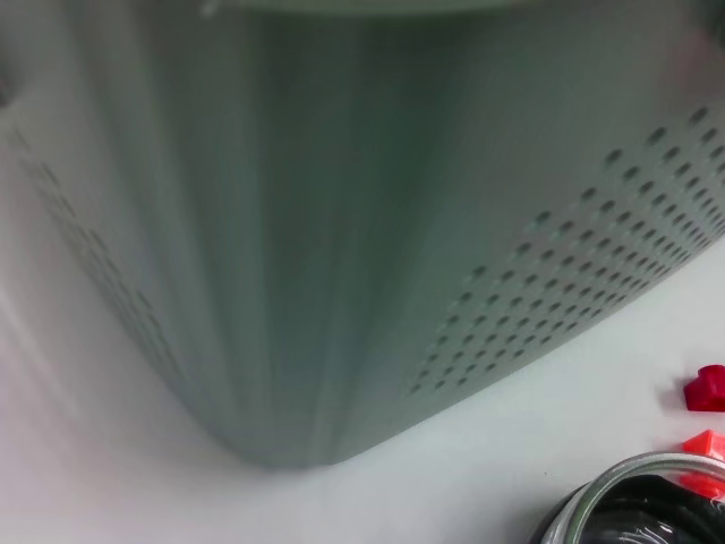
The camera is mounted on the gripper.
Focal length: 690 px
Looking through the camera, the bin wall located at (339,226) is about 9.3 centimeters away.
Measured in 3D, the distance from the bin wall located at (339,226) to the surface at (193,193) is 2.0 centimeters.
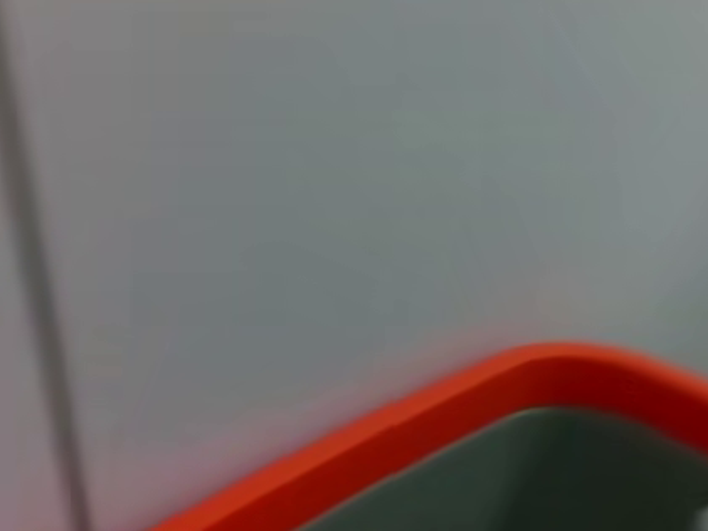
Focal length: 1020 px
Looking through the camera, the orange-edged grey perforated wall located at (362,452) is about 31.9 centimeters away.
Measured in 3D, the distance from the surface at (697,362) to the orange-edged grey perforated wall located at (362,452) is 24.5 centimeters.
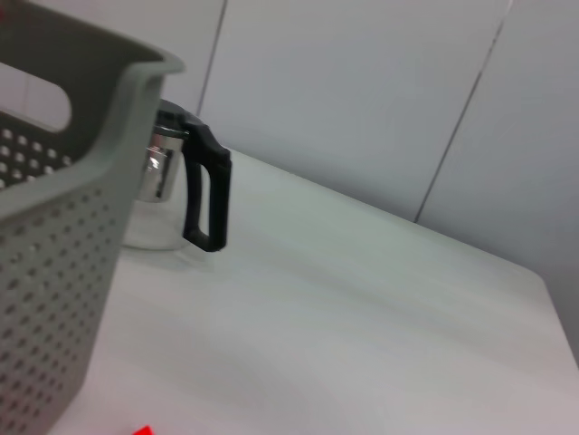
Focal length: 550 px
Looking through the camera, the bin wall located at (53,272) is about 21.3 centimeters away.
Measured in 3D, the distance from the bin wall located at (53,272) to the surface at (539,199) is 76.1 centimeters.
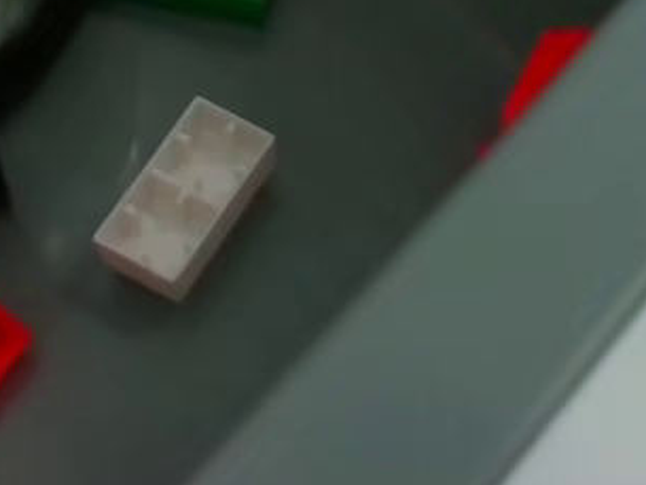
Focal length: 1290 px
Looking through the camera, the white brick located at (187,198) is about 22.0 centimeters away.
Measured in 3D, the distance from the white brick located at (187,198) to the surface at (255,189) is 1.3 centimeters.
